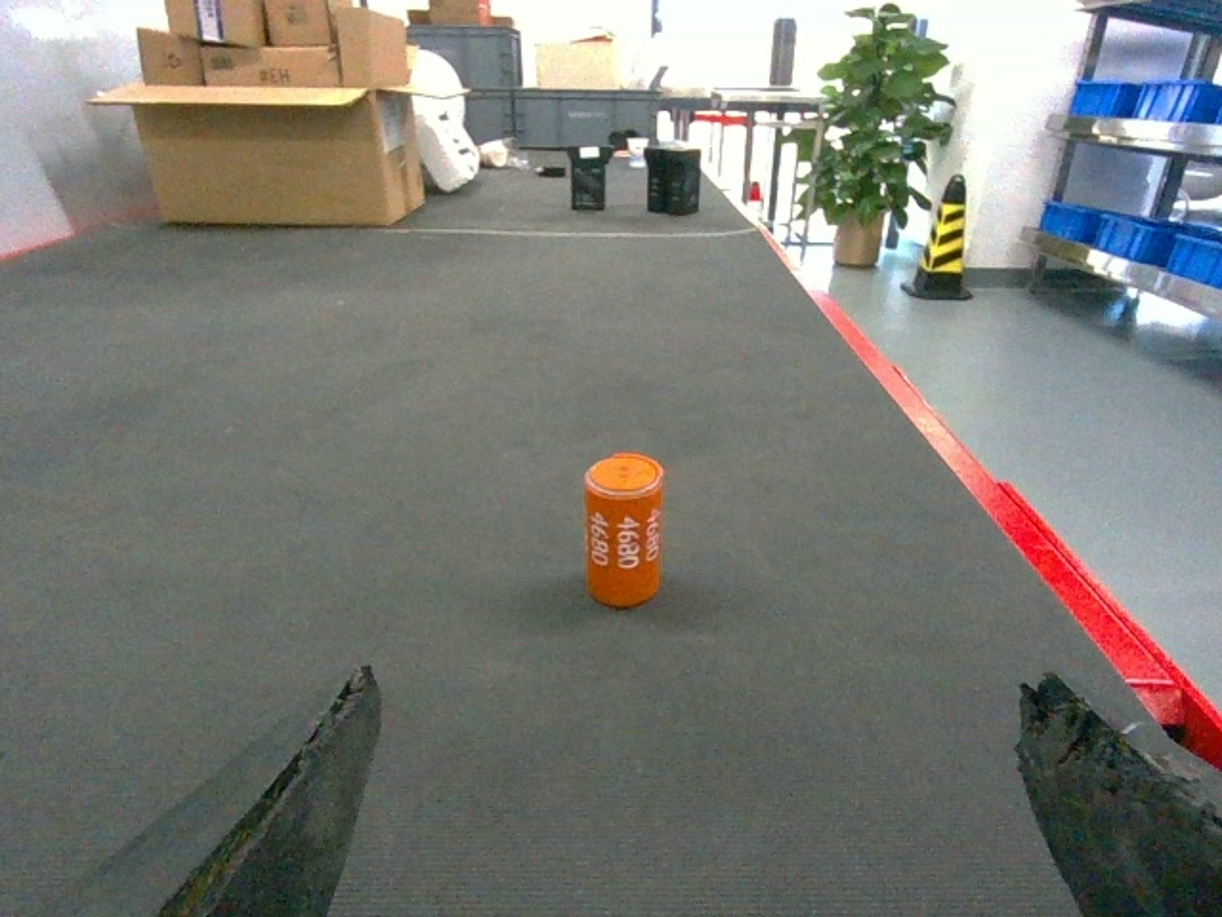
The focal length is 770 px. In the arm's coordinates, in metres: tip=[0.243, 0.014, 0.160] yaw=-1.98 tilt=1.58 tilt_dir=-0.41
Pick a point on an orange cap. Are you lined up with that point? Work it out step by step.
Orange cap: pixel (625, 530)
Spot straight below the gripper: below the picture
Error right in the picture ≈ -0.014 m
Error up in the picture ≈ 0.282 m
Picture right, in the arm's axes = (cos(yaw), sin(yaw)) = (cos(-1.98), sin(-1.98)) = (-0.398, -0.917)
Picture up, in the arm's axes = (-sin(yaw), cos(yaw)) = (0.917, -0.398)
Move = error right · picture right + error up · picture up = -0.014 · (-0.398, -0.917) + 0.282 · (0.917, -0.398) = (0.264, -0.099) m
Target = tip + move = (0.243, 0.014) + (0.264, -0.099) = (0.507, -0.085) m
Length of the move = √(0.264² + (-0.099)²) = 0.282 m
Lined up (within 0.02 m)? 0.282 ≥ 0.02, so no
